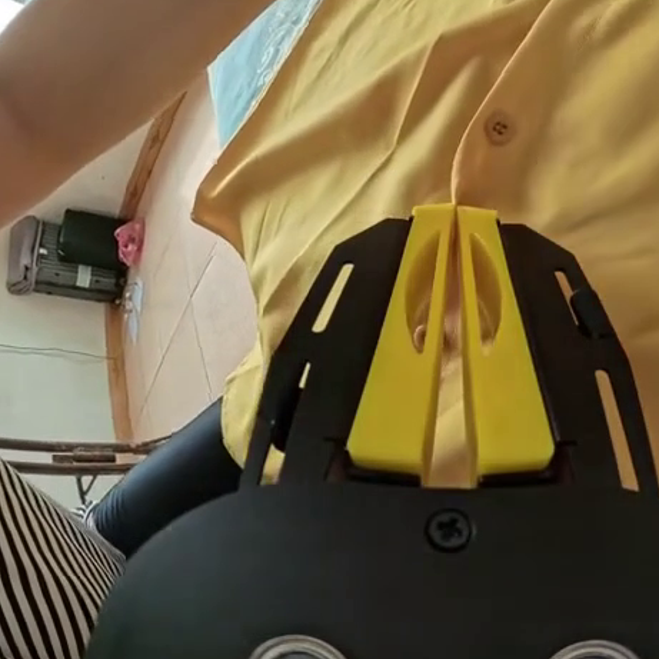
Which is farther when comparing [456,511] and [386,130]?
[386,130]

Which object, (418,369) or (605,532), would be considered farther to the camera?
(418,369)

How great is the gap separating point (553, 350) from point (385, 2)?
300mm

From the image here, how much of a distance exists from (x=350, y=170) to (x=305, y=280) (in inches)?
3.02

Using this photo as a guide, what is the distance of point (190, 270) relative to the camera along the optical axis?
2.401 m

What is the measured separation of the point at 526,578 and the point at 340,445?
37 millimetres

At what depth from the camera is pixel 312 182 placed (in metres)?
0.277

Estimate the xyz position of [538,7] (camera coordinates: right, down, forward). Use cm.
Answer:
(9.5, -15.6, 13.4)

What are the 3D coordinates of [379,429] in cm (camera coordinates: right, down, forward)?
(0.8, 1.7, 7.0)

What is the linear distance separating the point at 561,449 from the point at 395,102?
21.4 cm

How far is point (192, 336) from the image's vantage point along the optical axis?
2.314 m

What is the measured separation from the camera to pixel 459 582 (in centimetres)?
4.6

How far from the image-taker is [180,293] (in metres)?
2.522

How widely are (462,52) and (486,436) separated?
0.198 m

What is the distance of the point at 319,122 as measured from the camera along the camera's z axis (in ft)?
0.842

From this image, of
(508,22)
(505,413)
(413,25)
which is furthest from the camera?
(413,25)

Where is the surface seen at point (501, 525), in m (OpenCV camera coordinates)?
(0.021, 0.028, 0.049)

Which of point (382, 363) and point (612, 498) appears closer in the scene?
point (612, 498)

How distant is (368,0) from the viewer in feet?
0.824

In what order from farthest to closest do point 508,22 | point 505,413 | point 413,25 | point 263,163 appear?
point 263,163 > point 413,25 > point 508,22 > point 505,413

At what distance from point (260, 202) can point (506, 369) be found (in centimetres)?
30.5

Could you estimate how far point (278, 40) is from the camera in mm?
373

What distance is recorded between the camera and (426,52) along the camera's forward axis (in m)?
0.183
